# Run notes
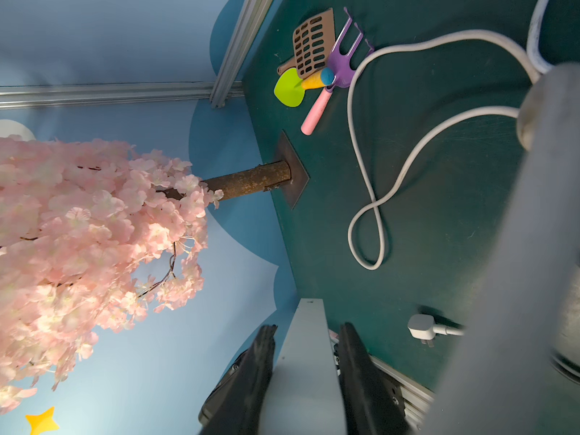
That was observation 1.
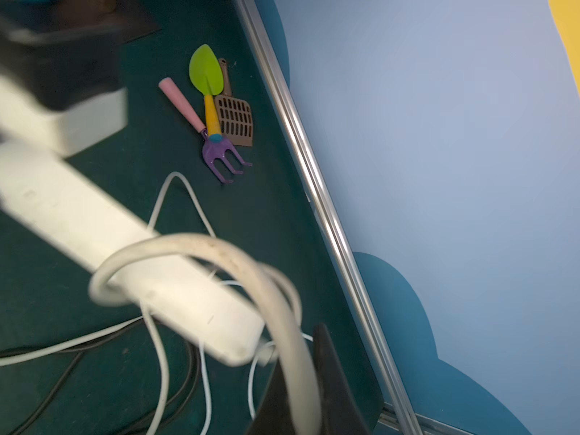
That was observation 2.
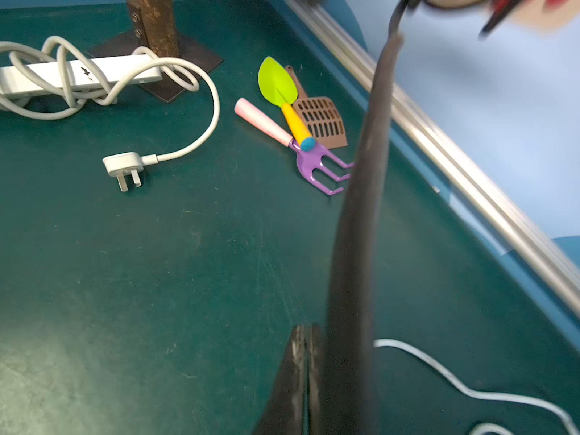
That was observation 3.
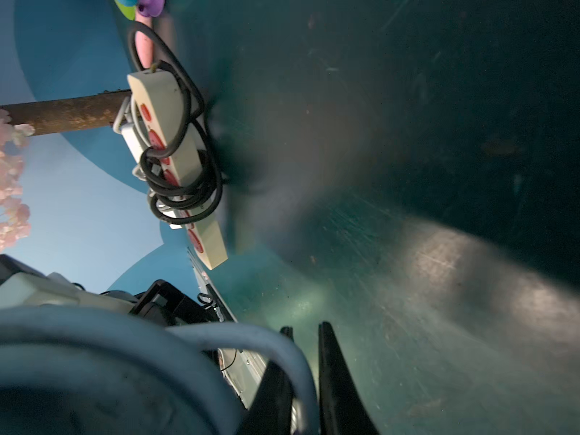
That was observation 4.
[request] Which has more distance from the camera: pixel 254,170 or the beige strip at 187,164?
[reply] the beige strip at 187,164
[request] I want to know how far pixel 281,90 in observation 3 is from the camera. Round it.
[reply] 45 cm
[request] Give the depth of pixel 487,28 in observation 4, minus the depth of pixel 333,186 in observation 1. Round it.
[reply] -42 cm
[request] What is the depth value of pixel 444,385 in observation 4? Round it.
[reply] 12 cm
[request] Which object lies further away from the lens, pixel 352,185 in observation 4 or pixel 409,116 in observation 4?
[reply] pixel 352,185 in observation 4
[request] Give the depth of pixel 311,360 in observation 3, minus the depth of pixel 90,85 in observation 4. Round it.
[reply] -53 cm
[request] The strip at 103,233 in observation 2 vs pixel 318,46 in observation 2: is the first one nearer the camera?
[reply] yep
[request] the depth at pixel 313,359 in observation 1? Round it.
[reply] 9 cm
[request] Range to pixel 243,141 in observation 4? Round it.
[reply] 21 cm
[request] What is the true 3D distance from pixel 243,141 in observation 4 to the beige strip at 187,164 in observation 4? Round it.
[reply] 10 cm
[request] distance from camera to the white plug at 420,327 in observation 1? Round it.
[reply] 36 cm
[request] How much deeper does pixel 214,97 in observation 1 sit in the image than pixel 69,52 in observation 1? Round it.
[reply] 22 cm
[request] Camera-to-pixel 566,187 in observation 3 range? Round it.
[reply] 32 cm
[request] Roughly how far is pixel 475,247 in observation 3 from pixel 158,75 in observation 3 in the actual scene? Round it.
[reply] 56 cm
